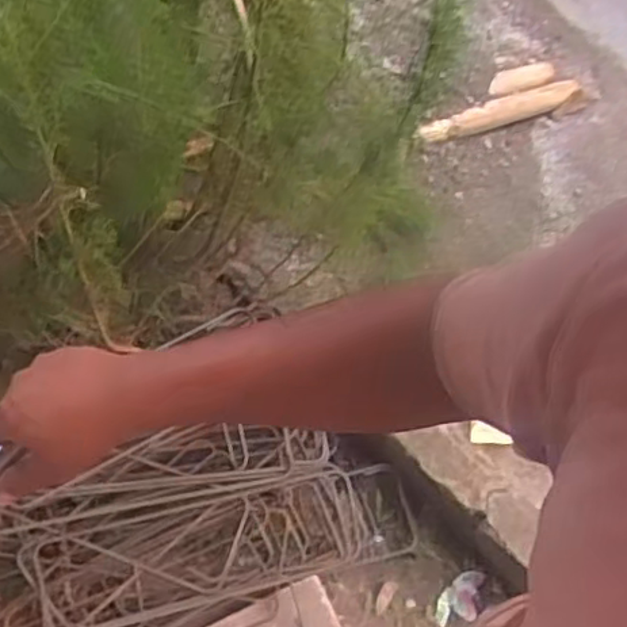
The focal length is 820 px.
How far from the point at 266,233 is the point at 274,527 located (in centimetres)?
50.6

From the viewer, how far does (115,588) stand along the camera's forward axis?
130.4cm

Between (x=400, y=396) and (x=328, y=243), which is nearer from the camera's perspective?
(x=400, y=396)

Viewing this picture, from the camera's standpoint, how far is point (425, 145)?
5.259 ft

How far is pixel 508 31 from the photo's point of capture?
1.806 meters

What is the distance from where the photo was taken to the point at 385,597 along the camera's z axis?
1.380 metres

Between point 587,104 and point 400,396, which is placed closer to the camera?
point 400,396

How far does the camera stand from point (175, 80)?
1.225 metres

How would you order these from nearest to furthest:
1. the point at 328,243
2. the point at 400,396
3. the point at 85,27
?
the point at 400,396 < the point at 85,27 < the point at 328,243

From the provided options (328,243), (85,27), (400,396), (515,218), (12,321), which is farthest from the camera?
(515,218)

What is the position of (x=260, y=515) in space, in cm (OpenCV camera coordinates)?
(-8.7, 33.2, 134.9)

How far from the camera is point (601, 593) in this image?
0.308m

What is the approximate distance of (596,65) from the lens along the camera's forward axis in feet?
5.841

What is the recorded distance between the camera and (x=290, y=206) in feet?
4.663

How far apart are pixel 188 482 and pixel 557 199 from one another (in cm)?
89.9

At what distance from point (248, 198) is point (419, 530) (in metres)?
0.641

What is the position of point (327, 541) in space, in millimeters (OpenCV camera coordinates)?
(23, 390, 1407)

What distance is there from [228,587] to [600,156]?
1.109 m

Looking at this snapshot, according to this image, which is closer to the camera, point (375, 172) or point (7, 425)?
point (7, 425)

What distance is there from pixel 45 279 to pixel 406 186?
2.356ft

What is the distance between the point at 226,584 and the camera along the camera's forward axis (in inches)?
51.49

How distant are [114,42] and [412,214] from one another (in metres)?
0.669

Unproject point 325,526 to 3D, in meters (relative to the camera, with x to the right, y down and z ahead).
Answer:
(0.021, 0.367, 1.418)
